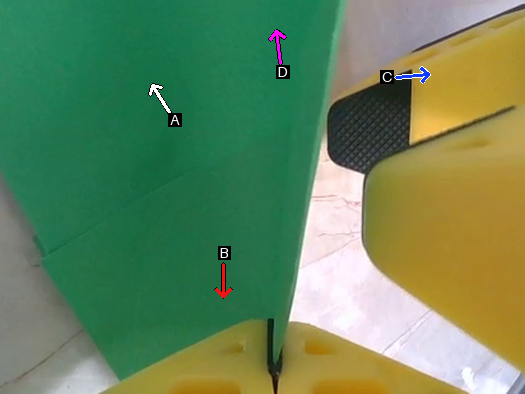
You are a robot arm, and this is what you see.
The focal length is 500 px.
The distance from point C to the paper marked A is 63mm.
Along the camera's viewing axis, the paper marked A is 97mm out.
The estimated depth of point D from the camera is 110mm.
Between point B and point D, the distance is 60mm.
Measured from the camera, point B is 112mm away.
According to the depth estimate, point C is 115mm from the camera.
